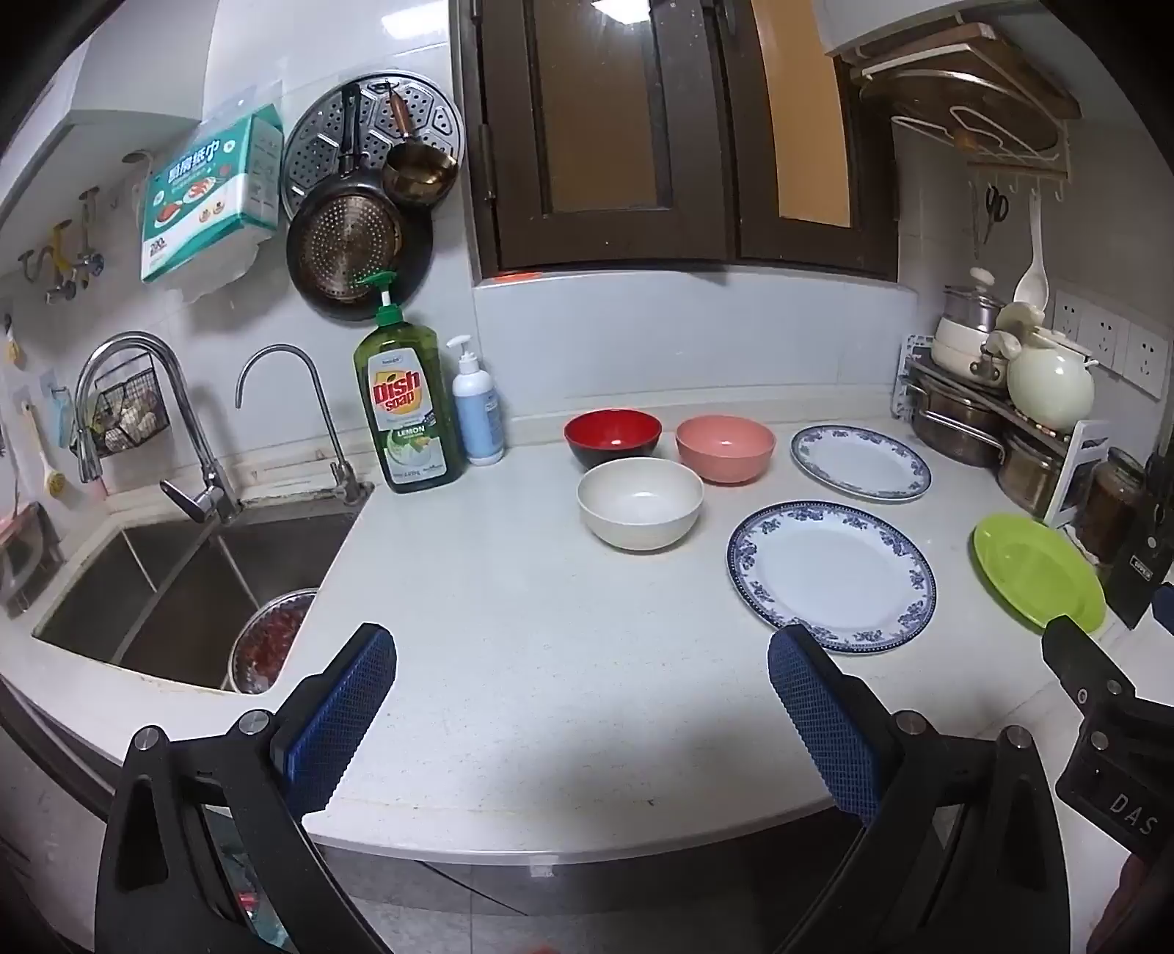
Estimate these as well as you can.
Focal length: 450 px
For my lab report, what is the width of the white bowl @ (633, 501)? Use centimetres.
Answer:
12.0 centimetres
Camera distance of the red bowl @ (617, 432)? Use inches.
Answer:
22.8 inches
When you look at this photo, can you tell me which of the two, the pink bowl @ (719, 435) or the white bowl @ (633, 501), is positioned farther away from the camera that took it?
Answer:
the pink bowl
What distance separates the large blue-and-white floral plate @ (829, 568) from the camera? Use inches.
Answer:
14.8 inches
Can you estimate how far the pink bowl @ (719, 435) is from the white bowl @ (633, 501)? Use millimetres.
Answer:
174 millimetres
